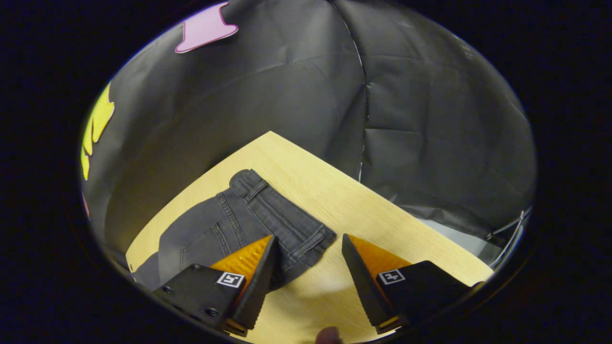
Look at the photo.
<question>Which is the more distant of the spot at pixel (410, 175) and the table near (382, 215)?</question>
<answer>the spot at pixel (410, 175)</answer>
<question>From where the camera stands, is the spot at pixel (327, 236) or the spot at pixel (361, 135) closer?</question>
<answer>the spot at pixel (327, 236)</answer>
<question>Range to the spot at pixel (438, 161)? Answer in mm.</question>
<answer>460 mm</answer>
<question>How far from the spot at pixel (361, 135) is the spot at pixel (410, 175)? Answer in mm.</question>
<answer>319 mm</answer>
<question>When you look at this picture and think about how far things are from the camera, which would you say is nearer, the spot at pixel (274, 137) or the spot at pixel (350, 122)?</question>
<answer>the spot at pixel (274, 137)</answer>
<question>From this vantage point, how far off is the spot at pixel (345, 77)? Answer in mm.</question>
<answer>397 mm</answer>
